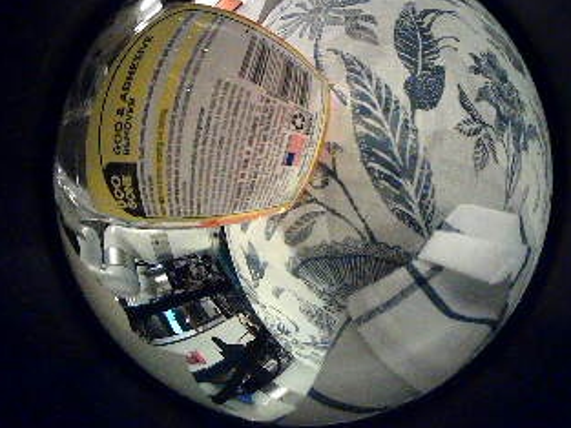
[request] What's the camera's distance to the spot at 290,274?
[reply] 4.7 inches
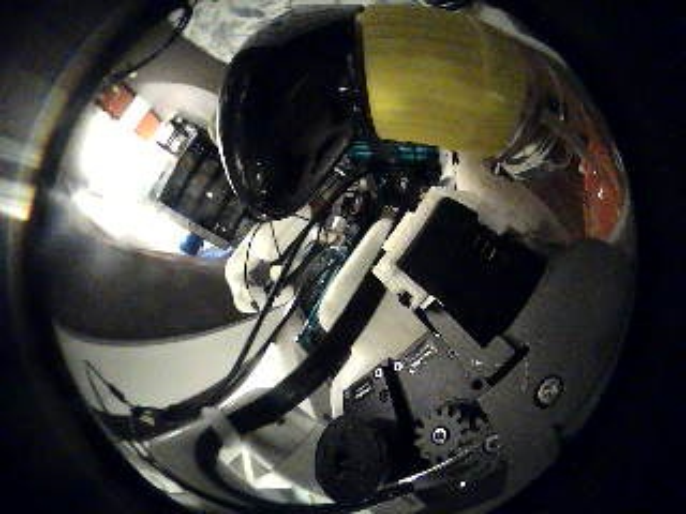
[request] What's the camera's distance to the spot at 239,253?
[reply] 17.8 inches
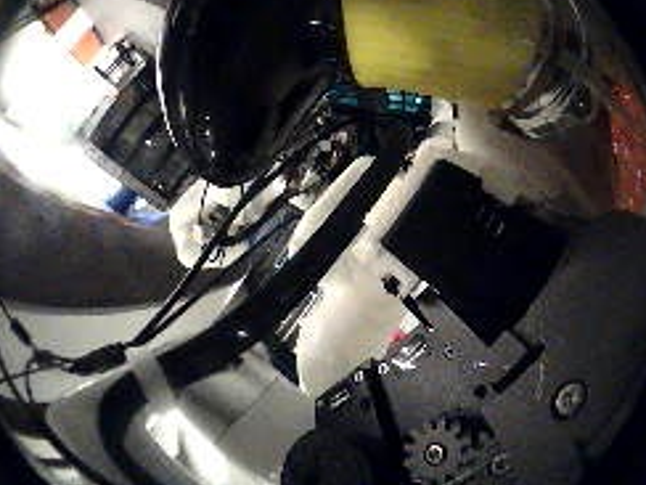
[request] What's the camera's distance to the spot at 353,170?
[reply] 9.5 inches
